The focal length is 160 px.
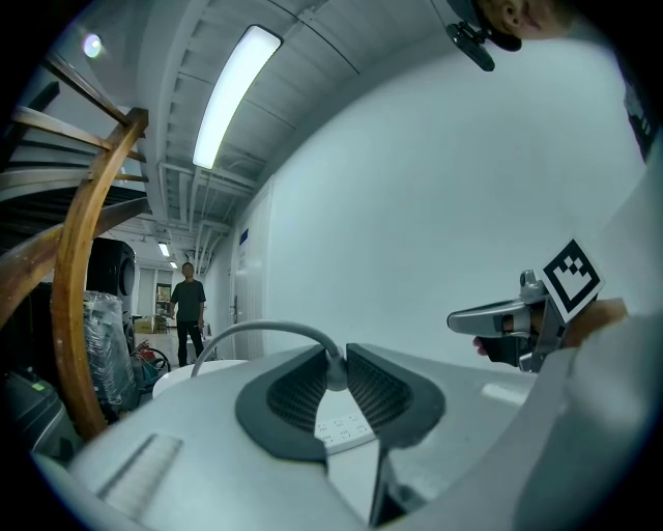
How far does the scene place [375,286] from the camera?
1.533ft

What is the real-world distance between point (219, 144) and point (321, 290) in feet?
4.194

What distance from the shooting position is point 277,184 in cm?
106.6

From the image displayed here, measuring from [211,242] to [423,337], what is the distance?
3.333 meters

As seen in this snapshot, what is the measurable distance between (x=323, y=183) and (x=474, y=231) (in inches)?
24.91

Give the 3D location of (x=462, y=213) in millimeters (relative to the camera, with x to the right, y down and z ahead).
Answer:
(320, -134, 316)

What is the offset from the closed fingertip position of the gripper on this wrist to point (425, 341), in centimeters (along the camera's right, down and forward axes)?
(22.6, 14.0, 23.9)

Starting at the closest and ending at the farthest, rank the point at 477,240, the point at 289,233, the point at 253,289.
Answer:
1. the point at 477,240
2. the point at 289,233
3. the point at 253,289

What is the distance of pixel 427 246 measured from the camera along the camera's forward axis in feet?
1.231

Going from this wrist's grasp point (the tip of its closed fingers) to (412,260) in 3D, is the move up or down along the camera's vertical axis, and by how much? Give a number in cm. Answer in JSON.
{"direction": "up", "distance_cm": 7.0}

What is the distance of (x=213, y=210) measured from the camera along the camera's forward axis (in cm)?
183.3

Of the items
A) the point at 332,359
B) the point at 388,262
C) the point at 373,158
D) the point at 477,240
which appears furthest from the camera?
the point at 373,158

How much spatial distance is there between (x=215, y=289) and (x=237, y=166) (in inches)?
91.30

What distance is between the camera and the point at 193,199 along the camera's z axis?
1.353m

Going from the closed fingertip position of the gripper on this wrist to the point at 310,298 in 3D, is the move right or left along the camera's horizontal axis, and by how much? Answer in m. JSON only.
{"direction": "left", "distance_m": 0.111}

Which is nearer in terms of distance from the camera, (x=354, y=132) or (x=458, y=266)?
(x=458, y=266)

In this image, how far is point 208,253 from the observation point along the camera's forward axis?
2.908 meters

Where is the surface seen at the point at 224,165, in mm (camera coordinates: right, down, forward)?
(-1161, -1073, 1286)

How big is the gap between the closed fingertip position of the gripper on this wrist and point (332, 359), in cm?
1.9

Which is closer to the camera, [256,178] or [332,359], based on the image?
[332,359]

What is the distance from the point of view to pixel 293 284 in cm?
76.1

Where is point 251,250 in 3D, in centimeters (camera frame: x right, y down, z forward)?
(-72.3, -14.3, 126.9)

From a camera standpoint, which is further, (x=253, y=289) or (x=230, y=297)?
(x=230, y=297)

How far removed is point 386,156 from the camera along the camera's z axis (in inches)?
18.62

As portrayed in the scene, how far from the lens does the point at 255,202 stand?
1346 millimetres

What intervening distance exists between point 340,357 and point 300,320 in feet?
2.116

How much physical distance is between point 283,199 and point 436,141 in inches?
34.89
